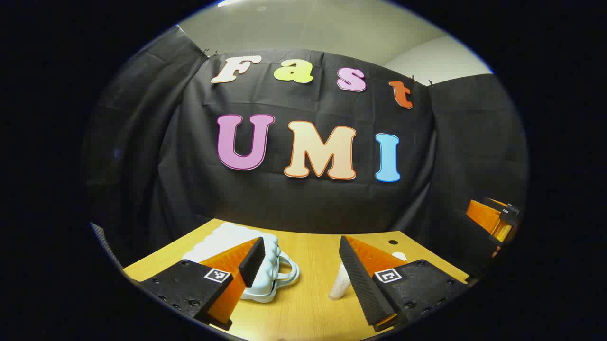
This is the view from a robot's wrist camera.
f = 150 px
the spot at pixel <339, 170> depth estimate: 0.591 meters.
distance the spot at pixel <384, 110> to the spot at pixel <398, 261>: 0.745 meters.
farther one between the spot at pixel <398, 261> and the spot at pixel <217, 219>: The spot at pixel <217, 219>.
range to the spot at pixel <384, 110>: 0.598 meters.
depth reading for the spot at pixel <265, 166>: 0.585 meters.
